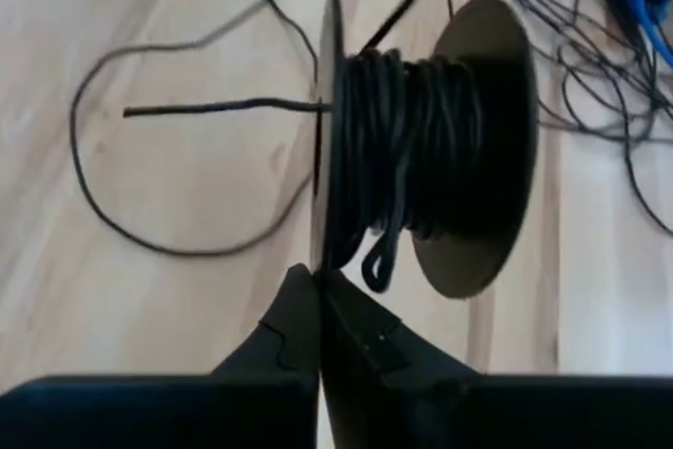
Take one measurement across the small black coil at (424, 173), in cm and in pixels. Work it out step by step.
True size ≈ 3.4 cm
Endpoints: (330, 166), (476, 177)
Apparent size = √((476 − 330)² + (177 − 166)²) = 146 px
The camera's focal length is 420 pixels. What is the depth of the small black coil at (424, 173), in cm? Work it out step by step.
Depth = focal length × true size ÷ apparent size = 420 × 3.4 ÷ 146 = 9.8 cm
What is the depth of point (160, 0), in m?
0.23
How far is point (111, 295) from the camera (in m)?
0.18
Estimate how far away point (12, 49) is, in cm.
19.5
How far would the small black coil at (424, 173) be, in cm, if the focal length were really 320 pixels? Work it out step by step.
Depth = focal length × true size ÷ apparent size = 320 × 3.4 ÷ 146 = 7.5 cm
